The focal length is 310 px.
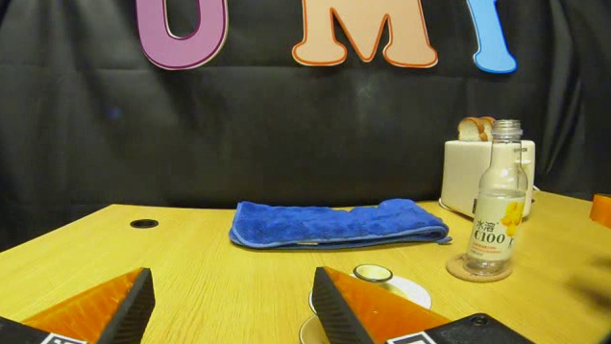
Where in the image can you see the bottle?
(498, 202)

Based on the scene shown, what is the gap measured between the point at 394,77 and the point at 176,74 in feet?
1.53

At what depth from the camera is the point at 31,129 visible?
45.4 centimetres

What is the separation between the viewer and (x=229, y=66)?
57.4cm

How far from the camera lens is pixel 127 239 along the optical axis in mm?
400

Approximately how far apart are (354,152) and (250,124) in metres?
0.23

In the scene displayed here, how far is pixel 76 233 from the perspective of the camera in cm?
38.7

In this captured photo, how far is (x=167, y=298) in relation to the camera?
0.842 feet

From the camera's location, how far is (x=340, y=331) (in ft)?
0.35

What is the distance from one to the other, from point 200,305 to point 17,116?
59.8 cm

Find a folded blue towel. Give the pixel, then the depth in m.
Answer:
(336, 224), 0.430 m

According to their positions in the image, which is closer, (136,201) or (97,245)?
(97,245)

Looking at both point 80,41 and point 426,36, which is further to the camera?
point 426,36

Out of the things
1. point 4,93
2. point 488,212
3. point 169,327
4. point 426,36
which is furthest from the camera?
point 426,36

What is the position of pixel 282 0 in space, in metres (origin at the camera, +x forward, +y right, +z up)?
(0.558, -0.028, 0.408)

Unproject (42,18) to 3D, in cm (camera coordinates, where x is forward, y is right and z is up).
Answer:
(40.7, -55.7, 38.2)

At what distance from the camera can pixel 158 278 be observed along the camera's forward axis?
29.7 cm

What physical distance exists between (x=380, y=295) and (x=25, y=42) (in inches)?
30.51

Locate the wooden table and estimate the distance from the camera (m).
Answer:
(213, 272), 0.331 m

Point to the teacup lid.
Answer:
(377, 274)

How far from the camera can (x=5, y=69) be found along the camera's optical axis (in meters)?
0.38

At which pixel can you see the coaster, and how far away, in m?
(476, 270), 0.306 m
